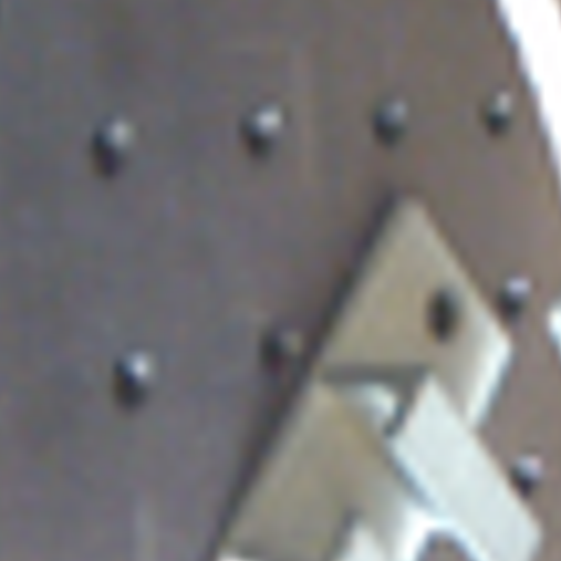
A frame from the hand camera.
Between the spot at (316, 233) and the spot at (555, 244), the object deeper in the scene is the spot at (555, 244).
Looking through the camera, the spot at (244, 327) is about 15.7cm away.
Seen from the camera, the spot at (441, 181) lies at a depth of 17.8cm.
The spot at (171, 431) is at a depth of 15.1cm.
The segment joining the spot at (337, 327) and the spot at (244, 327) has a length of 1.5cm.
